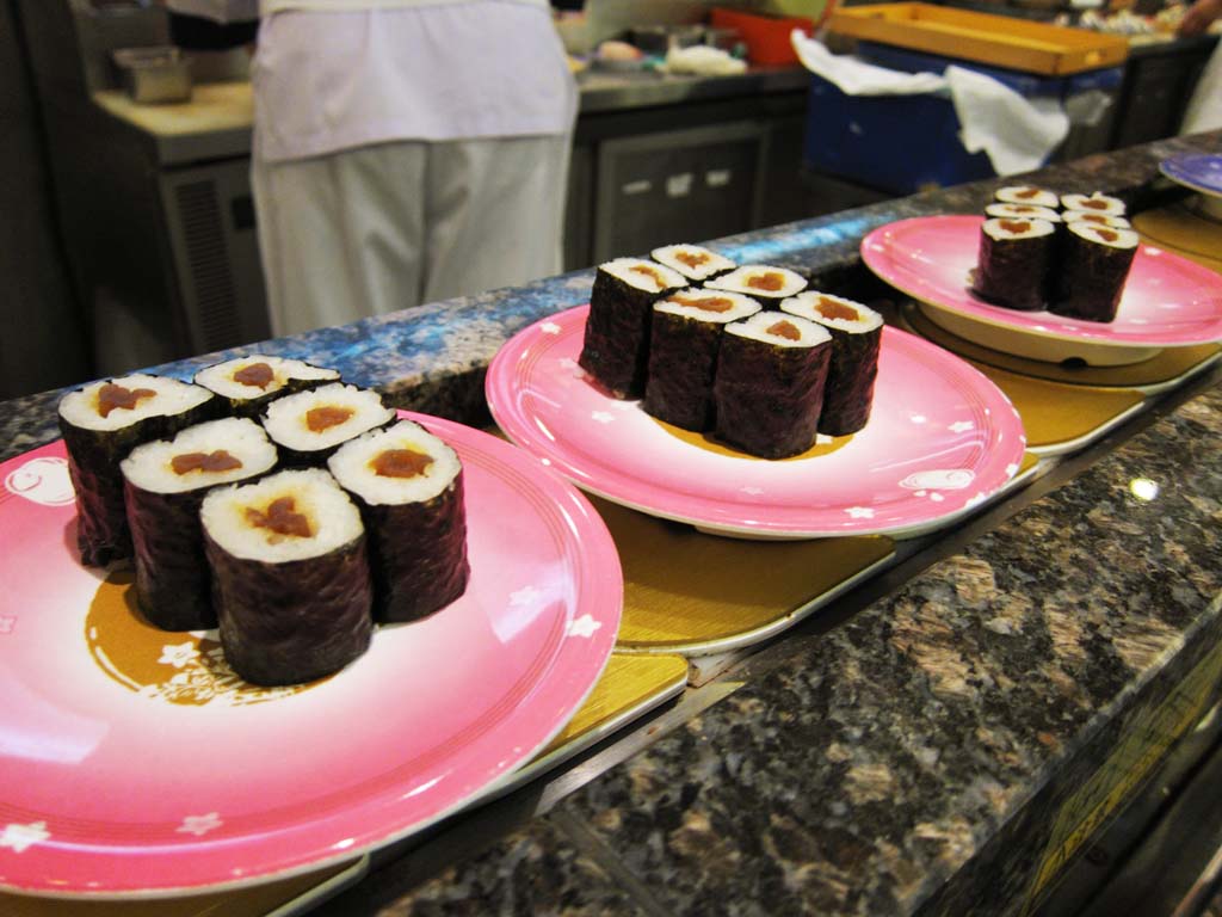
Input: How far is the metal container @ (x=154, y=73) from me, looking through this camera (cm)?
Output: Maybe 193.6 centimetres.
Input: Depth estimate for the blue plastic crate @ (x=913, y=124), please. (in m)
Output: About 2.151 metres from the camera.
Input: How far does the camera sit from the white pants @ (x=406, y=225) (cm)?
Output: About 187.1 centimetres from the camera.
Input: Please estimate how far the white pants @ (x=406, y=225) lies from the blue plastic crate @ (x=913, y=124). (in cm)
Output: Estimated: 83.2 centimetres.
